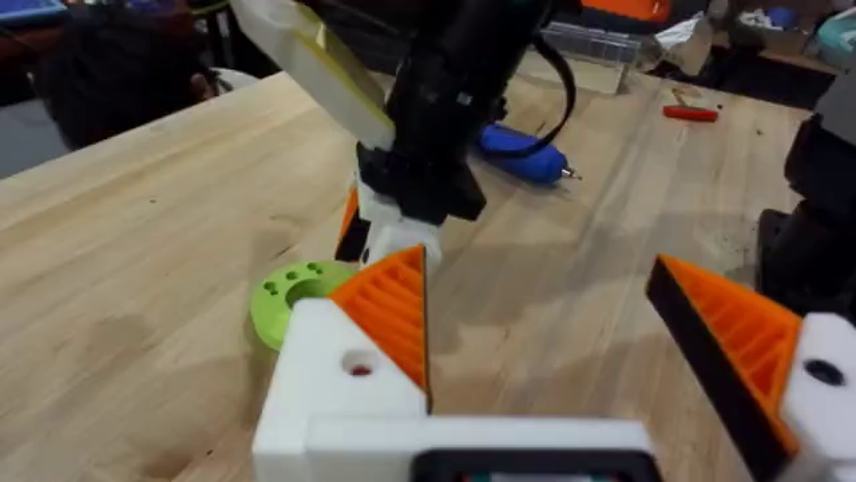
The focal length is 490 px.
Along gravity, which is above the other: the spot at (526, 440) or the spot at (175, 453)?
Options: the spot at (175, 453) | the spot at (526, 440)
the spot at (526, 440)

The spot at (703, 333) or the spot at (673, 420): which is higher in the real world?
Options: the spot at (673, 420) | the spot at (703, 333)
the spot at (703, 333)

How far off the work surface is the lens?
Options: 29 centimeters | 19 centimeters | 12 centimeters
29 centimeters

